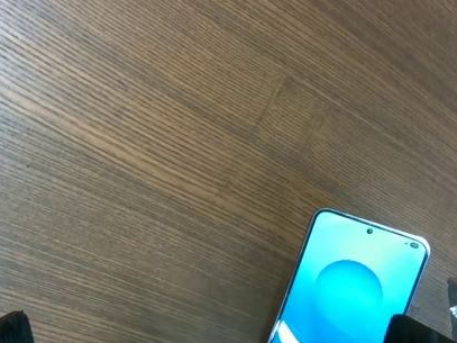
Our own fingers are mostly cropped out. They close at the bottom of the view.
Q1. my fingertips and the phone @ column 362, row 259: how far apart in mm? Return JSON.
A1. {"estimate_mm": 184}

